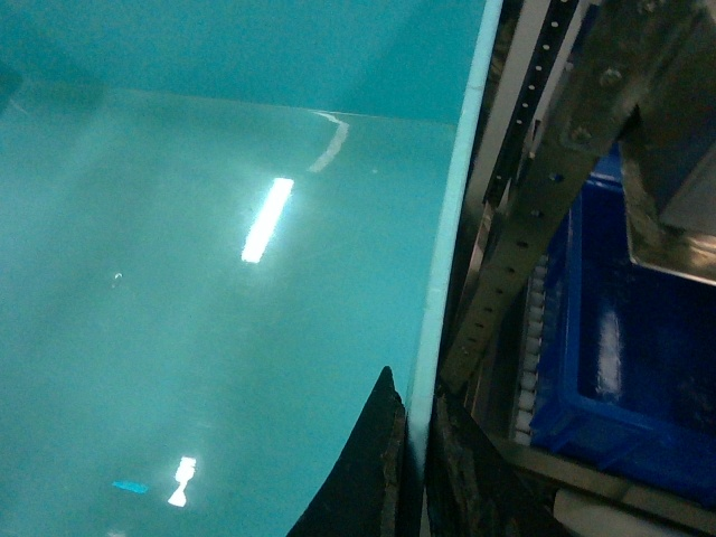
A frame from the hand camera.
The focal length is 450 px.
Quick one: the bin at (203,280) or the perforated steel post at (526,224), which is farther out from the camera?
The perforated steel post is further.
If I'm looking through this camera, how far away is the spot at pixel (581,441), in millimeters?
Roughly 599 mm.
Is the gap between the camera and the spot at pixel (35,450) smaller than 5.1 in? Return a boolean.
False
